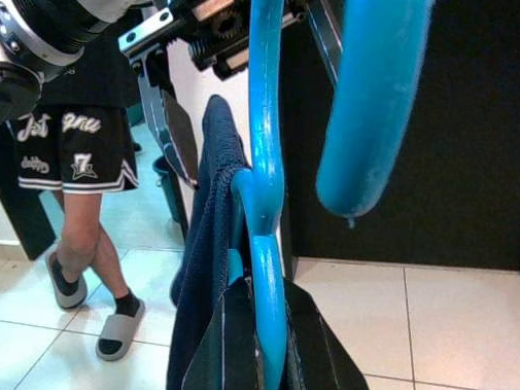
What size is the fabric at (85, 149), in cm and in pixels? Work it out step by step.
True size ≈ 27.1 cm
Edge pixels: (15, 149), (132, 149)
Size in pixels = 132 − 15 = 117 px
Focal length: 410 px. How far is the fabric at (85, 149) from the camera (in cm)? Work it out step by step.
Distance from the camera = focal length × true size / size in pixels = 410 × 27.1 / 117 = 95.0 cm
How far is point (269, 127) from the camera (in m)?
0.081
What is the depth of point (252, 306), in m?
0.079
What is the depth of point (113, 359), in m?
1.172
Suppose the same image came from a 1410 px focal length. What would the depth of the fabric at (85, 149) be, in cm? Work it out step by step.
Distance from the camera = focal length × true size / size in pixels = 1410 × 27.1 / 117 = 326.6 cm
